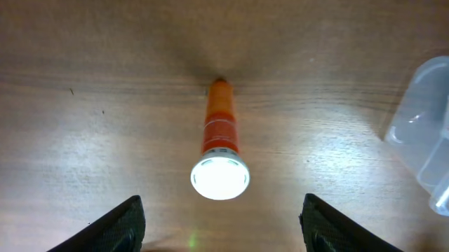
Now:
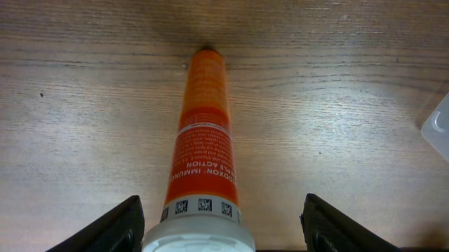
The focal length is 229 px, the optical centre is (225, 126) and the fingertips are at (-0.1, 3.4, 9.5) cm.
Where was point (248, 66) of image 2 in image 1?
[249, 92]
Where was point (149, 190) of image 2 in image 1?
[170, 192]
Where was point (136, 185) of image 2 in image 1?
[160, 187]
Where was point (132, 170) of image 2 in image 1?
[159, 174]
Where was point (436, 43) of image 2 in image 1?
[378, 76]
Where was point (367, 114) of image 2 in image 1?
[340, 128]
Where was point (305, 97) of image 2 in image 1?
[292, 115]
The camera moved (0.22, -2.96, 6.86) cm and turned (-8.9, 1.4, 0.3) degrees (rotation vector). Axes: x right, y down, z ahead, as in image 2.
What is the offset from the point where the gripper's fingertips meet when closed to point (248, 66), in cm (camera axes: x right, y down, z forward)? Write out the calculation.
In image 1: (249, 92)
Lens distortion: small, but there's too little parallax to triangulate reliably
Estimated depth ≈ 17.7 cm
Right of the camera = (x − centre x) × depth ÷ focal length = (248 − 225) × 17.7 ÷ 229 = 1.8 cm
Down from the camera = (y − centre y) × depth ÷ focal length = (66 − 126) × 17.7 ÷ 229 = -4.6 cm
From the fingertips = (right, down, depth) − fingertips = (1.8, -4.6, 17.7) − (-0.1, 3.4, 9.5) = (1.9, -8.0, 8.2) cm
Between the fingers? no
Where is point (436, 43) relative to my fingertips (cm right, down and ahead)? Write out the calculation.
In image 1: (378, 76)
Lens distortion: small
With the camera's turn undone = (378, 76) rotated by (8.9, -1.4, -0.3) degrees = (377, 37)
Disparity in x = 377 − 436 = -59 px
Pixels from centre = 377 − 225 = 152 px
Depth = (focal length × move right − pixels from centre × move ahead) ÷ disparity = (229 × 0.22 − 152 × 6.86) ÷ (-59) = (50.38 − 1042.72) ÷ (-59) = -992.34 ÷ (-59) = 16.8 cm
Right of the camera ≈ 15.7 cm
Down from the camera ≈ -6.2 cm
From the fingertips = (right, down, depth) − fingertips = (15.7, -6.2, 16.8) − (-0.1, 3.4, 9.5) = (15.8, -9.6, 7.3) cm
Between the fingers? no
